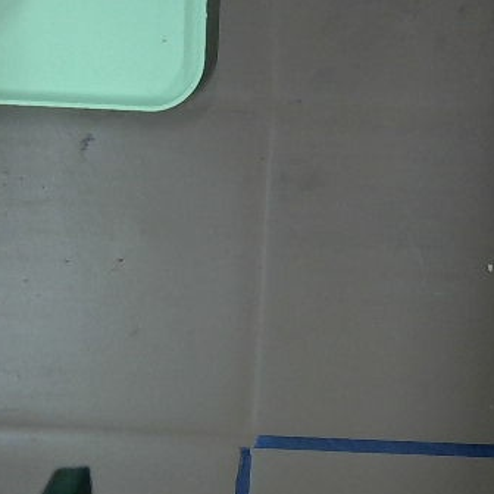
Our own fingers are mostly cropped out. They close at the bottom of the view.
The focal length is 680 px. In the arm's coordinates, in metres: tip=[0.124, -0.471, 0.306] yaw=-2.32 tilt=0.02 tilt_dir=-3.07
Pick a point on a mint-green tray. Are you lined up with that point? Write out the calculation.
Mint-green tray: pixel (81, 9)
Going straight down, the gripper lands at: (261, 269)
Gap right in the picture ~ -0.111 m
Gap up in the picture ~ 0.172 m
Picture right, in the arm's axes = (cos(yaw), sin(yaw)) = (cos(-2.32), sin(-2.32)) = (-0.681, -0.732)
Picture up, in the arm's axes = (-sin(yaw), cos(yaw)) = (0.732, -0.681)
Move = gap right * picture right + gap up * picture up = -0.111 * (-0.681, -0.732) + 0.172 * (0.732, -0.681) = (0.201, -0.036) m
New position = tip + move = (0.124, -0.471) + (0.201, -0.036) = (0.325, -0.507) m
Distance to move = sqrt(0.201**2 + (-0.036)**2) = 0.204 m
Lined up (within 0.02 m)? 0.204 >= 0.02, so no
